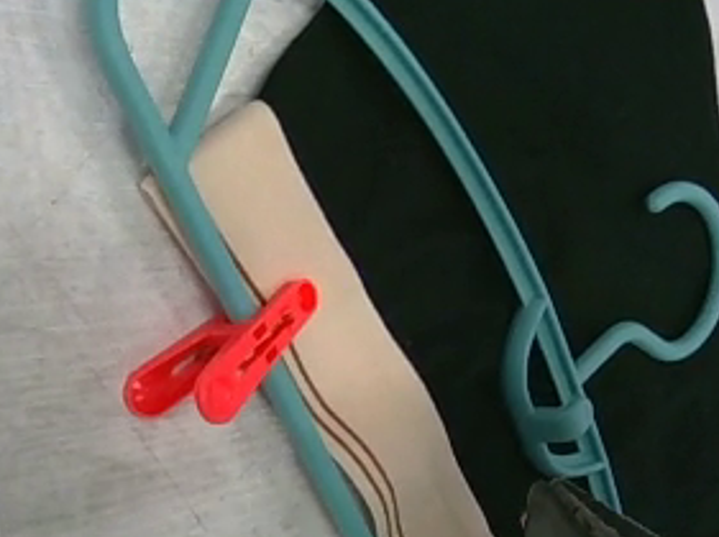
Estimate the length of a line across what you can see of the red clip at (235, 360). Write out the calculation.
Actual size ≈ 4.8 cm
Edge pixels: (149, 416), (317, 307)
Size in pixels = √((317 − 149)² + (416 − 307)²) = 200 px
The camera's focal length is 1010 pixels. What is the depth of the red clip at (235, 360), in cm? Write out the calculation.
Distance = focal length × actual size ÷ size in pixels = 1010 × 4.8 ÷ 200 = 24.2 cm
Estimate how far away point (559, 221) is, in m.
0.30
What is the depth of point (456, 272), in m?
0.28
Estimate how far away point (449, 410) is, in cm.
28.2
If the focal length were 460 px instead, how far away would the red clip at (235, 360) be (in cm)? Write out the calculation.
Distance = focal length × actual size ÷ size in pixels = 460 × 4.8 ÷ 200 = 11.0 cm
